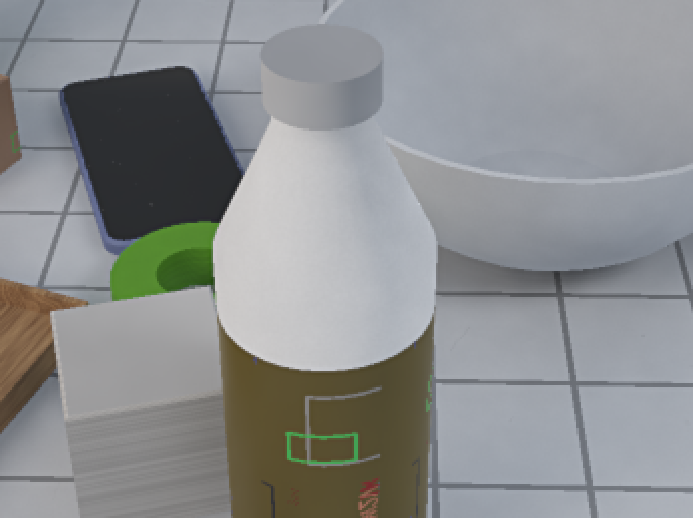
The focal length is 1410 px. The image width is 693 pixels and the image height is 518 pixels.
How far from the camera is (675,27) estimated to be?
0.637 metres

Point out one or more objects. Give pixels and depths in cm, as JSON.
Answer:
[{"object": "bowl", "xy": [569, 101], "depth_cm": 66.0}, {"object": "cube", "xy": [143, 410], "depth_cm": 44.1}, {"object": "phone", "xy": [149, 153], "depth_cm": 64.1}, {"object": "bottle", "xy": [326, 354], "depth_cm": 36.0}]

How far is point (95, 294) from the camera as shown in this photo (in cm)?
57.3

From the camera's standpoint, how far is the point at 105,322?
1.549 ft

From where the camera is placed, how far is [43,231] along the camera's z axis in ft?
1.992

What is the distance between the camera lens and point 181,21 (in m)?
0.763

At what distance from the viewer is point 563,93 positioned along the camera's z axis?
66.2 cm

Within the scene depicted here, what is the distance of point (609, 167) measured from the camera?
63.7 cm
